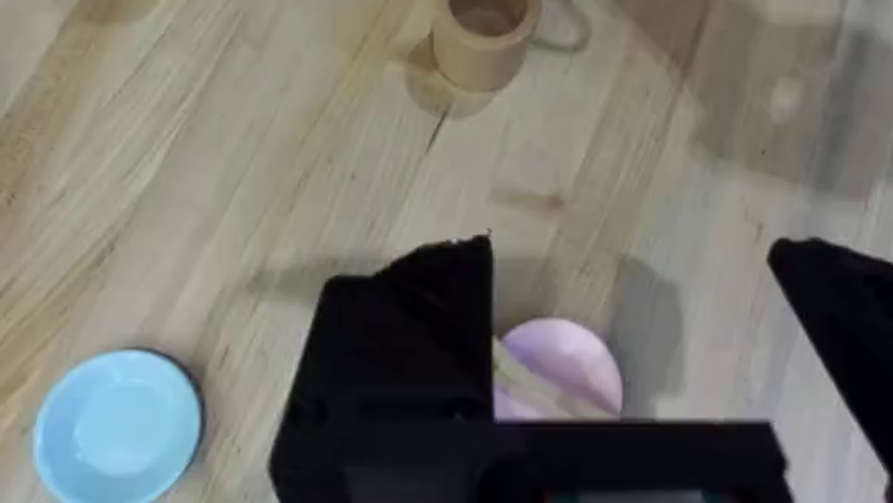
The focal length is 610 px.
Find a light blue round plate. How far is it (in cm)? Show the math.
Pixel: (118, 426)
Endpoints: (34, 425), (203, 425)
Size in the image = 203 - 34 = 169 px
Real size ≈ 8.1 cm
Depth = focal length * real size / size in the image = 610 * 8.1 / 169 = 29.2 cm
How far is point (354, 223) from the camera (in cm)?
35.5
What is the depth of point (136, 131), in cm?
35.3
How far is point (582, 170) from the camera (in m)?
0.38
